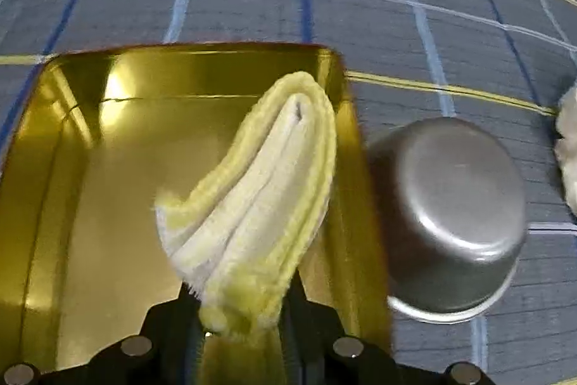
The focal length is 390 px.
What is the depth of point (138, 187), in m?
0.217
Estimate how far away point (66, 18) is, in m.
0.299
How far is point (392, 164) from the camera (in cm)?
18.6
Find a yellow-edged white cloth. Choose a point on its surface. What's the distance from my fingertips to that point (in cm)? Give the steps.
Where the fingertips would meet: pixel (239, 268), depth ≈ 13.1 cm
Yellow-edged white cloth: pixel (238, 237), depth ≈ 9.1 cm
Ahead = object depth - fingertip depth = 9.1 - 13.1 = -4.0 cm
Right of the fingertips ≈ 0.0 cm
Down from the fingertips ≈ -1.8 cm
Total distance = √(ahead² + right² + down²) = √((-4.0)² + 0.0² + (-1.8)²) = 4.4 cm
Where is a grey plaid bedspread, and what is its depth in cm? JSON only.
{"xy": [438, 25], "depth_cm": 29.7}
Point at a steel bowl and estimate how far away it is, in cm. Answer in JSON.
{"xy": [449, 191], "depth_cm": 17.1}
